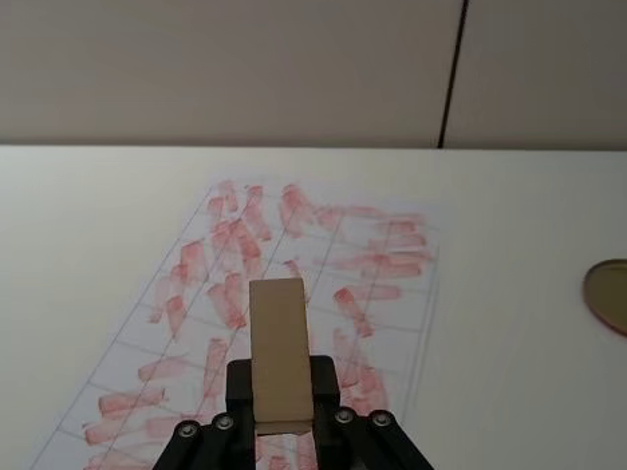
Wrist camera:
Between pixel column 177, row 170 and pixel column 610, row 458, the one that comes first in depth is pixel column 610, row 458.
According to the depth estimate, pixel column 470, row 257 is 383 millimetres from the camera.
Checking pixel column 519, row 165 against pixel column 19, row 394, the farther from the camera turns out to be pixel column 519, row 165.
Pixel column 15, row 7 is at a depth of 427 millimetres.
